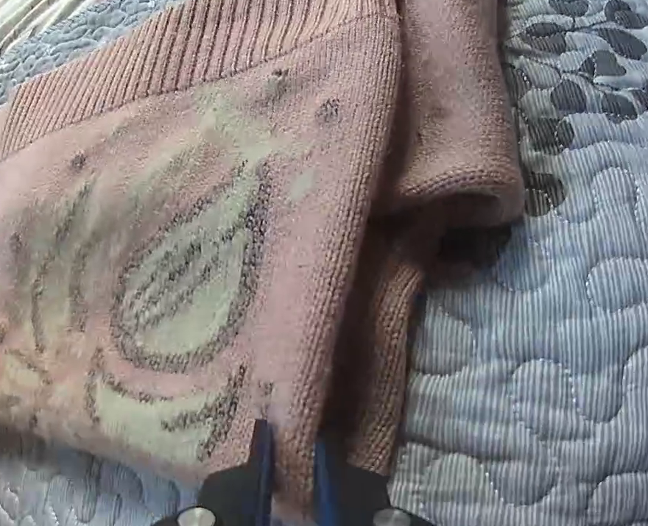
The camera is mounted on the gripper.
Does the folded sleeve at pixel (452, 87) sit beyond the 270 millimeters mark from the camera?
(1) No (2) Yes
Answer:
(1)
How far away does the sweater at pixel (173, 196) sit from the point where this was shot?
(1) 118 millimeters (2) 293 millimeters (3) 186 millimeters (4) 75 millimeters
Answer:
(3)
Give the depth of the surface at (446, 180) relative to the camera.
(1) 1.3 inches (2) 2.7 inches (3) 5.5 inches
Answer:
(3)
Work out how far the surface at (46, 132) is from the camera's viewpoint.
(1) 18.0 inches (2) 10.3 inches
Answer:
(2)
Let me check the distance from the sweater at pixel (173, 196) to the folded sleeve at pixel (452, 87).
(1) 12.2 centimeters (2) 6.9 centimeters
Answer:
(1)
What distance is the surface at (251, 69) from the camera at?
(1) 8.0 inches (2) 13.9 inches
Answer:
(1)
